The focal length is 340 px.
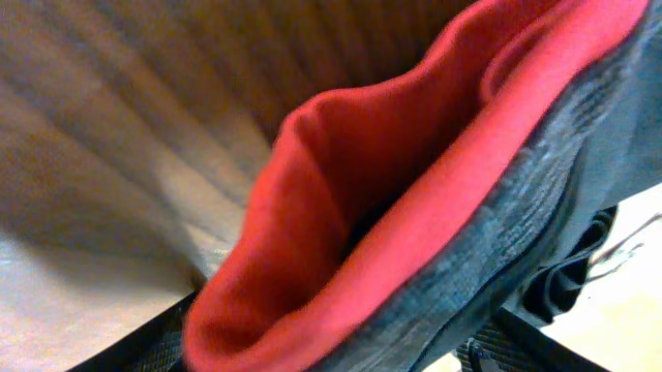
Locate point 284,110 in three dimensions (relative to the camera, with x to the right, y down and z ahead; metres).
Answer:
(-0.010, -0.016, 0.068)

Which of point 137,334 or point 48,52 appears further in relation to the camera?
point 137,334

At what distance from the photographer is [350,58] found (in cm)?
6.8

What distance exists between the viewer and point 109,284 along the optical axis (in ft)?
0.246

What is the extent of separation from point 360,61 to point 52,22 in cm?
5.0

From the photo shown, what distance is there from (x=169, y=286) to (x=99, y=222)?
0.028 meters

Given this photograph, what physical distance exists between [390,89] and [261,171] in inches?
1.30

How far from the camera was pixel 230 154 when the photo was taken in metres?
0.068

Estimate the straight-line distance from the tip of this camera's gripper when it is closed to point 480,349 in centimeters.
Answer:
4.0

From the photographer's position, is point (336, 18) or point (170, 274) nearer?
point (336, 18)

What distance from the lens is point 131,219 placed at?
6.7cm

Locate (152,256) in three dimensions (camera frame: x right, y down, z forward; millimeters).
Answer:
(-41, 16, 76)

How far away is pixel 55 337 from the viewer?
77 mm

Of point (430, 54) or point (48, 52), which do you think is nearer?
point (48, 52)

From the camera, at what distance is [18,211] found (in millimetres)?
55

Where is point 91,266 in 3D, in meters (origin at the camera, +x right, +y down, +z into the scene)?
(-0.050, 0.017, 0.069)

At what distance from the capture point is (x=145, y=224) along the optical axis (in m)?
0.069

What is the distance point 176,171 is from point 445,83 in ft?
0.194

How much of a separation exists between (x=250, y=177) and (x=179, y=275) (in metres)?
0.033

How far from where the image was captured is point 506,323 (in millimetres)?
69

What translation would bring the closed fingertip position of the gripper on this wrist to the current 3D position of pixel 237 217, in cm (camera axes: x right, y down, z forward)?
(-2.2, -2.6, -1.4)

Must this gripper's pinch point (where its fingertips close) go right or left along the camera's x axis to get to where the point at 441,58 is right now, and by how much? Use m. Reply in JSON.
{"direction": "right", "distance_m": 0.024}

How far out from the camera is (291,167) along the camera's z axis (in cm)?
6.9
